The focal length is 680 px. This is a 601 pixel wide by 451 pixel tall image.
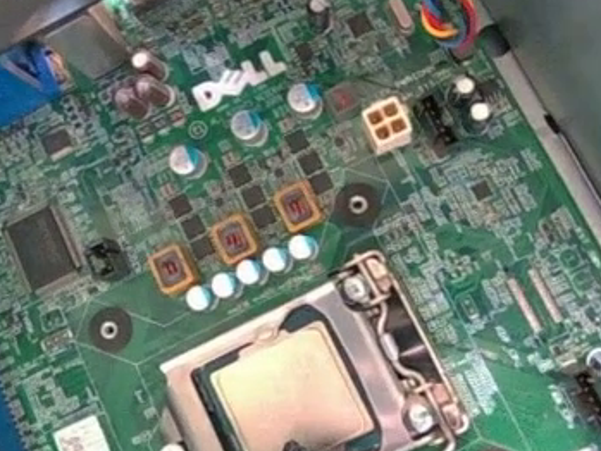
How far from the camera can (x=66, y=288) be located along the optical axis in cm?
18.8

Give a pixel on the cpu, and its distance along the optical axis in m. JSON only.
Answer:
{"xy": [288, 391], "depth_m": 0.173}

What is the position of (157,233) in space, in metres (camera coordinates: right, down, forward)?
(-0.040, 0.002, 0.187)

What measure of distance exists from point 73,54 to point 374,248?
95 millimetres

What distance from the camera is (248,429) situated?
173mm

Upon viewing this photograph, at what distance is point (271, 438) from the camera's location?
0.17m

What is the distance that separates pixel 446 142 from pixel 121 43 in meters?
0.09

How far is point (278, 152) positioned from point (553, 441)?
4.05 inches

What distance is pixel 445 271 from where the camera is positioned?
7.04 inches

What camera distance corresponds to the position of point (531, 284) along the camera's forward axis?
177mm

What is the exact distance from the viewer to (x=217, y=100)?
19.1 cm

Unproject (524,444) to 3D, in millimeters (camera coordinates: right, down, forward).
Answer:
(56, 55, 172)

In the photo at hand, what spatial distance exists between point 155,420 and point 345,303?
60mm

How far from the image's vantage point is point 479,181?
0.594ft

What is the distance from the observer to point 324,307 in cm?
17.6
